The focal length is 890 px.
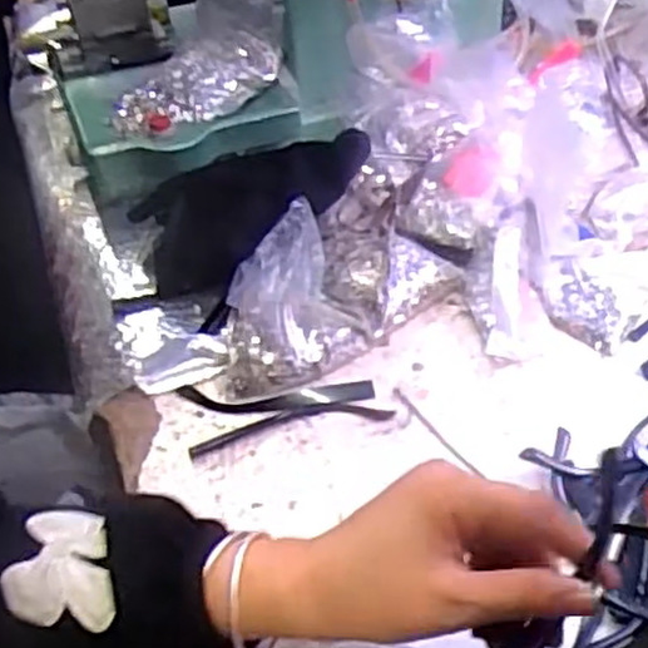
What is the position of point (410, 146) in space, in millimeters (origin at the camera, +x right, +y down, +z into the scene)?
(84, -173, 858)

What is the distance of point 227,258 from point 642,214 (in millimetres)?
375

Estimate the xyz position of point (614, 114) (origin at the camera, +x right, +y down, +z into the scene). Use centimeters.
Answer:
(29.9, -21.6, 89.6)

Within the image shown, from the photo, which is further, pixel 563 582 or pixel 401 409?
pixel 401 409

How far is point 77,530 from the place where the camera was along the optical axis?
43.5 cm

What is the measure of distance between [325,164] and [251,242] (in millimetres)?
87

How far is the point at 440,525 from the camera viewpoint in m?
0.389

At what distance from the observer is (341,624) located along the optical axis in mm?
398

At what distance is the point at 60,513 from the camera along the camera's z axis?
0.442 metres

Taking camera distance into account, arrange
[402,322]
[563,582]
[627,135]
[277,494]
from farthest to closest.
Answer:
[627,135]
[402,322]
[277,494]
[563,582]

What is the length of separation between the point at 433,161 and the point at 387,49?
0.411 ft

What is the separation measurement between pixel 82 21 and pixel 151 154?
0.746ft

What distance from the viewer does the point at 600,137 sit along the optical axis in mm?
866

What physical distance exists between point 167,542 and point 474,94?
0.618m

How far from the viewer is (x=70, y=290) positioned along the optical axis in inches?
30.16

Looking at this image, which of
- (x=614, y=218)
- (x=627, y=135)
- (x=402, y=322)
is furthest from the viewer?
(x=627, y=135)

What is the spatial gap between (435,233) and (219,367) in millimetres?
225

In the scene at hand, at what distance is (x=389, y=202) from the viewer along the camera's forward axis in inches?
31.19

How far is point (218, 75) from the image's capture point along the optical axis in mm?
847

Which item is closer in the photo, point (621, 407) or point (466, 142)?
point (621, 407)

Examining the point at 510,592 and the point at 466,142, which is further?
the point at 466,142

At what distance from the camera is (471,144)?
825 mm

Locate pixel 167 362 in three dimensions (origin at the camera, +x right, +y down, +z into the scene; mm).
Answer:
(-116, 29, 673)
